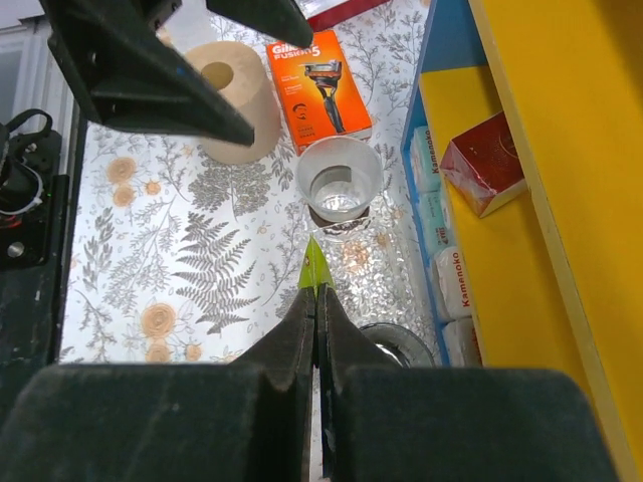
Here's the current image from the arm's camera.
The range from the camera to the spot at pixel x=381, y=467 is 3.0 centimetres.
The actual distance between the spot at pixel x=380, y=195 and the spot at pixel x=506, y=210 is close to 18.9 centimetres.
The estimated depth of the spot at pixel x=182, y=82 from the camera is 18.4 centimetres.
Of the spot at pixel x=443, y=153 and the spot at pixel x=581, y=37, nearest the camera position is the spot at pixel x=581, y=37.
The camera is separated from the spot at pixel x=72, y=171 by 53.1 centimetres.
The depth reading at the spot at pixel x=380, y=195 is 48.7 centimetres.
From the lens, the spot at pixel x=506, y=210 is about 31.8 centimetres away.
